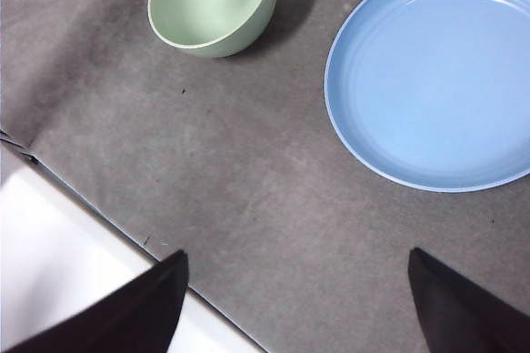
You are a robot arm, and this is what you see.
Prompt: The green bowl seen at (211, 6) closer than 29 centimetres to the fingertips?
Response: No

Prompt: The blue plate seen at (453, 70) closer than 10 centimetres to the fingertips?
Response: No

